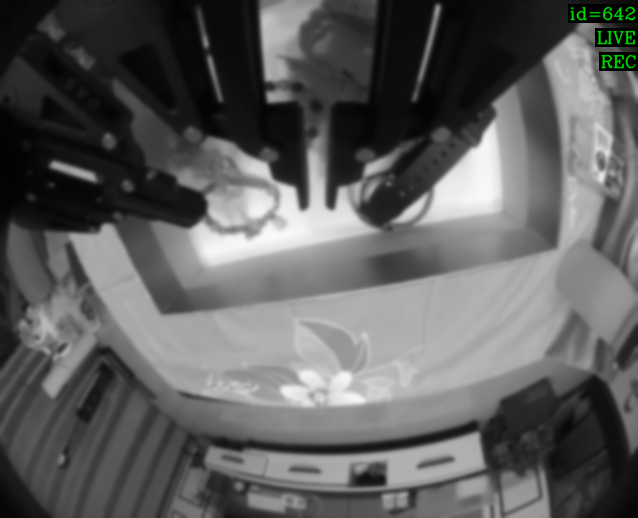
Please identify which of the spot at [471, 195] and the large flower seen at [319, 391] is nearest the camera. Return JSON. {"estimate": "spot at [471, 195]"}
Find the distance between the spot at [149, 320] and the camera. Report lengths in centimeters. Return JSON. {"estimate_cm": 27.6}
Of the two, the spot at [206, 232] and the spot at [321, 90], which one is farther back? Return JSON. {"estimate": "spot at [206, 232]"}
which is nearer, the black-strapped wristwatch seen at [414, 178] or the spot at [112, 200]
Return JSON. {"estimate": "spot at [112, 200]"}
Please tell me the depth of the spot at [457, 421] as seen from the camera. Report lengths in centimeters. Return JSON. {"estimate_cm": 109.4}
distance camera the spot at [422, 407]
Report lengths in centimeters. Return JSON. {"estimate_cm": 103.2}
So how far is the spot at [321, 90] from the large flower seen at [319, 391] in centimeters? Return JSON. {"estimate_cm": 31.7}
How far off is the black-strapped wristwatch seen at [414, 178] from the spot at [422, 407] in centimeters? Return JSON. {"estimate_cm": 129.5}
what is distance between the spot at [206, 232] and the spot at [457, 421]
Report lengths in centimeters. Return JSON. {"estimate_cm": 163.6}
